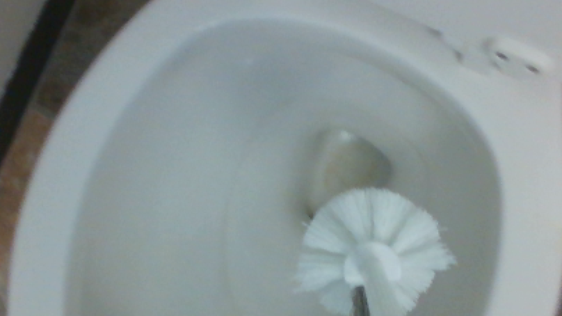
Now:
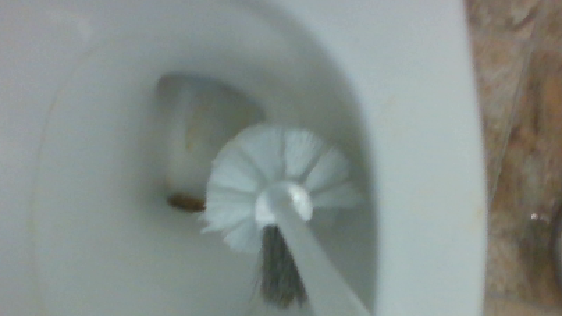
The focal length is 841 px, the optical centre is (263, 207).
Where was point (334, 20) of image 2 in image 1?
[485, 114]
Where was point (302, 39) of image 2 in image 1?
[460, 123]
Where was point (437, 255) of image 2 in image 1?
[530, 262]
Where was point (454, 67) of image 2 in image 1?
[554, 153]
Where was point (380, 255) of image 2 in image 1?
[494, 257]
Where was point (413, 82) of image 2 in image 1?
[529, 158]
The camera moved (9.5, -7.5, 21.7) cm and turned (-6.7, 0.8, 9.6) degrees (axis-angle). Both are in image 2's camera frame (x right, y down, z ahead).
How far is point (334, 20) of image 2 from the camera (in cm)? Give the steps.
In image 1: (485, 114)
Lens distortion: small
Without the rotation = (485, 114) rotated by (6.7, -0.8, -9.6) degrees = (450, -22)
Disparity in x = 450 - 334 = 116 px
Pixels from centre = 450 - 263 = 187 px
Depth = (focal length × move right - pixels from centre × move ahead) / disparity = (841 × 9.5 - 187 × 21.7) / 116 = (7989.5 - 4057.9) / 116 = 3931.6 / 116 = 33.9 cm
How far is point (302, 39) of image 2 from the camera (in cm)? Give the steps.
In image 1: (460, 123)
Lens distortion: small
Without the rotation = (460, 123) rotated by (6.7, -0.8, -9.6) degrees = (426, -9)
Disparity in x = 426 - 302 = 124 px
Pixels from centre = 426 - 263 = 163 px
Depth = (focal length × move right - pixels from centre × move ahead) / disparity = (841 × 9.5 - 163 × 21.7) / 124 = (7989.5 - 3537.1) / 124 = 4452.4 / 124 = 35.9 cm
